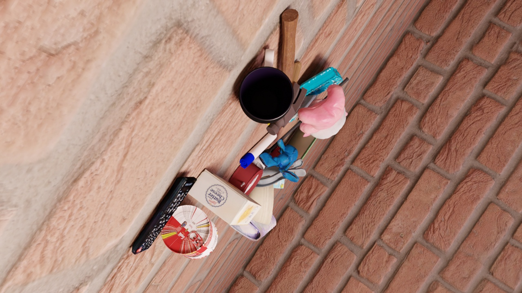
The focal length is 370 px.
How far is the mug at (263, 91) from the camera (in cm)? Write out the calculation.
Edge pixels: (266, 66), (265, 123)
Real size ≈ 9.4 cm
Size in pixels = √((266 − 265)² + (123 − 66)²) = 57 px
Depth = focal length × real size ÷ size in pixels = 370 × 9.4 ÷ 57 = 61.0 cm
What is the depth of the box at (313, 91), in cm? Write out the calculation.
Edge pixels: (289, 122), (343, 79)
Real size ≈ 18.4 cm
Size in pixels = √((343 − 289)² + (122 − 79)²) = 69 px
Depth = focal length × real size ÷ size in pixels = 370 × 18.4 ÷ 69 = 98.7 cm
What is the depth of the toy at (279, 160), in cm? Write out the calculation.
Edge pixels: (259, 156), (298, 177)
Real size ≈ 11.6 cm
Size in pixels = √((298 − 259)² + (177 − 156)²) = 44 px
Depth = focal length × real size ÷ size in pixels = 370 × 11.6 ÷ 44 = 97.5 cm
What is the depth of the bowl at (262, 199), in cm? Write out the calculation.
Edge pixels: (261, 186), (261, 223)
Real size ≈ 11.2 cm
Size in pixels = 223 − 186 = 37 px
Depth = focal length × real size ÷ size in pixels = 370 × 11.2 ÷ 37 = 112.0 cm
